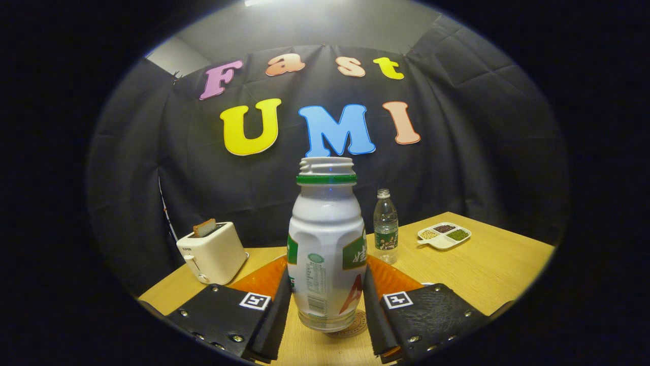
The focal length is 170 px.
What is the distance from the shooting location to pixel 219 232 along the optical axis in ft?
1.228

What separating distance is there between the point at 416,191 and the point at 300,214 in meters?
0.859

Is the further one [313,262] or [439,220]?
[439,220]

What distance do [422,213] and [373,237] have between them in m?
0.431

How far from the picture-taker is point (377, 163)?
2.540 ft

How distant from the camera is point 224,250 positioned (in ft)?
1.195

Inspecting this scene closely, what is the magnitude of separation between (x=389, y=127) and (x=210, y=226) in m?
0.913

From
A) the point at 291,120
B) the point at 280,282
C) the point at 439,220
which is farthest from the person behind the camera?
the point at 291,120

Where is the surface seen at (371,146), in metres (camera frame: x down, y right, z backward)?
(-0.238, 0.204, -0.767)

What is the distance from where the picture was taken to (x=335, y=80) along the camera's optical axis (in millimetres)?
728

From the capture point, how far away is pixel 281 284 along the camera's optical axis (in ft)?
0.289

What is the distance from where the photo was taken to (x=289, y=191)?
0.715 meters

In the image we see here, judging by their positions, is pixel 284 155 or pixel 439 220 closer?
pixel 439 220

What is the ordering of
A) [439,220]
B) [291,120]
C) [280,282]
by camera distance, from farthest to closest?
[291,120] > [439,220] > [280,282]

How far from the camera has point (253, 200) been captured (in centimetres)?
68.6

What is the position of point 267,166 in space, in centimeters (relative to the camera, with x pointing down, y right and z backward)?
(-11.3, -27.4, -69.5)

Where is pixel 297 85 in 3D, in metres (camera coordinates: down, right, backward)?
(-0.628, -0.171, -0.700)

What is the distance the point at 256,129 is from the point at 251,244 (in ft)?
2.037

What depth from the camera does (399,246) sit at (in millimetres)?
454

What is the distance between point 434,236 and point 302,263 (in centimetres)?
49.8

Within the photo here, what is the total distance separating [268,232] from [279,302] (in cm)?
69.9

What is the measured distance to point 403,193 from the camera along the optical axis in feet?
2.625

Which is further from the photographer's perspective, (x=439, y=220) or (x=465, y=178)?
(x=465, y=178)
